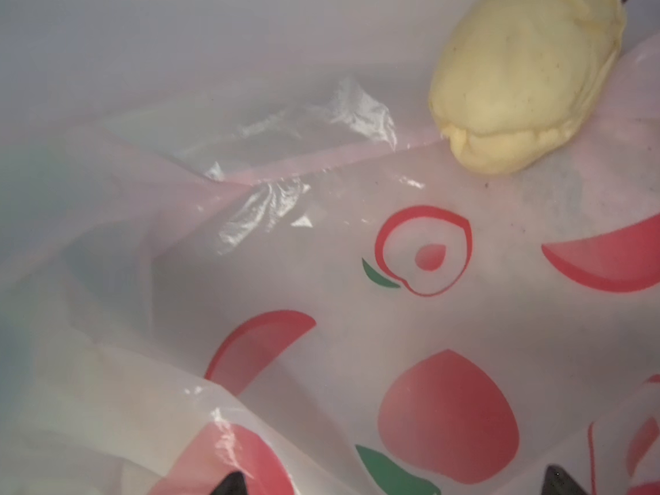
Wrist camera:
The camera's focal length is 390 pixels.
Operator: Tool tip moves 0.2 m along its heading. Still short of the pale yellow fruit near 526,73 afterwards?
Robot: No
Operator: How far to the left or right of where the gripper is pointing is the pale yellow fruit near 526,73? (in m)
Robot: Right by 0.056 m
